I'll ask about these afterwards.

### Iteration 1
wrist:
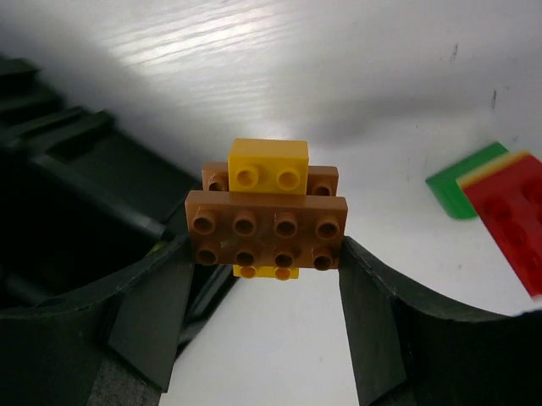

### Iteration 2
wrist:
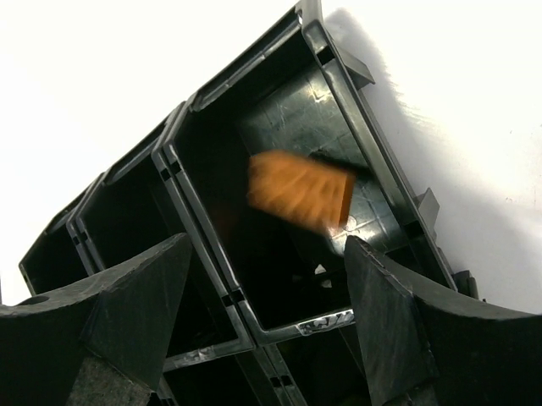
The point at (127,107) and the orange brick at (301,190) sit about 207 millimetres from each other.
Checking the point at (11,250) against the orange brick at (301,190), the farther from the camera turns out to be the point at (11,250).
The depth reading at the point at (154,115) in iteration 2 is 306 millimetres.
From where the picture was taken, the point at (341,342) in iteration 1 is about 301 millimetres away.
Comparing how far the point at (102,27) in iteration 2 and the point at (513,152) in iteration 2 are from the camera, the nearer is the point at (513,152) in iteration 2.
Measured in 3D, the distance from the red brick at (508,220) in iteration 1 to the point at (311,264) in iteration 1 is 86 millimetres.
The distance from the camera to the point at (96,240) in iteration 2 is 268 millimetres.
